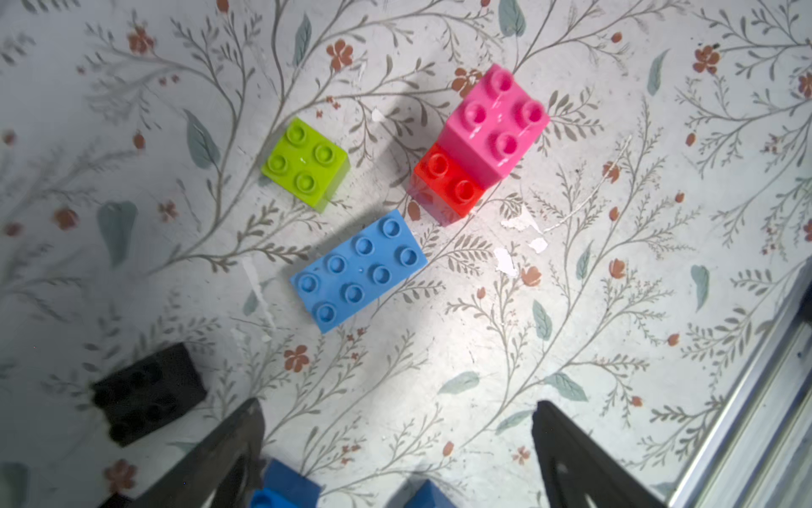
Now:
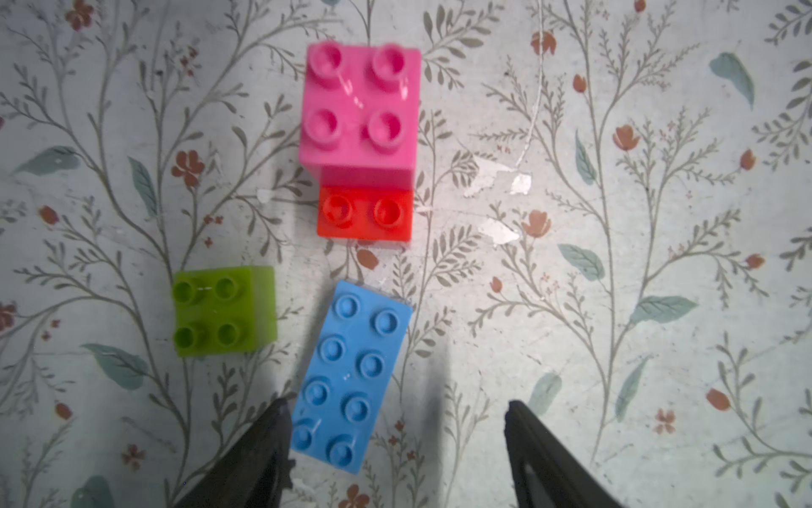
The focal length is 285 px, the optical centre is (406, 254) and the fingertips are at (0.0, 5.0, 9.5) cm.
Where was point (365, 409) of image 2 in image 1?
[359, 297]
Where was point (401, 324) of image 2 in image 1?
[415, 266]
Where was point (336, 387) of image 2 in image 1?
[349, 271]
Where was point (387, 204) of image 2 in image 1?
[467, 186]
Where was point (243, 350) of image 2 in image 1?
[303, 201]
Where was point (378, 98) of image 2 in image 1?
[512, 125]
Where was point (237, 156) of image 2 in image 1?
[377, 76]
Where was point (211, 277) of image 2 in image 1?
[317, 139]
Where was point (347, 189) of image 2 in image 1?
[451, 159]
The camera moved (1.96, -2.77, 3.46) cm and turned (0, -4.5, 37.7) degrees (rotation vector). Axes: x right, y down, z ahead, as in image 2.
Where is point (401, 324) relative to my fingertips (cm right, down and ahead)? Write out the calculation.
Same point in image 1: (415, 266)
Lens distortion: small
With the camera's turn undone = (415, 266) rotated by (0, 4.5, -37.7) degrees = (441, 251)
Disparity in y = 251 - 324 = -73 px
Pixels from centre = 251 - 254 = -3 px
Depth = (focal length * move down - pixels from centre * move ahead) / disparity = (285 * (-2.77) - (-3) * 3.46) / (-73) = (-789.45 - (-10.38)) / (-73) = -779.07 / (-73) = 10.7 cm
Right of the camera = (x - centre x) * depth / focal length = (401 - 406) * 10.7 / 285 = -0.2 cm
Down from the camera = (y - centre y) * depth / focal length = (324 - 254) * 10.7 / 285 = 2.6 cm
From the fingertips = (right, down, depth) - fingertips = (-0.2, 2.6, 10.7) - (0.0, 5.0, 9.5) = (-0.2, -2.4, 1.2) cm
If I closed now, would that point be between the fingertips? no
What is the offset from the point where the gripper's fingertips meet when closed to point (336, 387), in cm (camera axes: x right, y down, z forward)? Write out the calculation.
Same point in image 1: (349, 271)
Lens distortion: small
With the camera's turn undone = (349, 271) rotated by (0, 4.5, -37.7) degrees = (392, 295)
Disparity in y = 295 - 387 = -92 px
Pixels from centre = 295 - 254 = 41 px
Depth = (focal length * move down - pixels from centre * move ahead) / disparity = (285 * (-2.77) - 41 * 3.46) / (-92) = (-789.45 - 141.86) / (-92) = -931.31 / (-92) = 10.1 cm
Right of the camera ≈ -2.5 cm
Down from the camera ≈ 4.4 cm
From the fingertips = (right, down, depth) - fingertips = (-2.5, 4.4, 10.1) - (0.0, 5.0, 9.5) = (-2.5, -0.6, 0.6) cm
If I closed now, would that point be between the fingertips? maybe
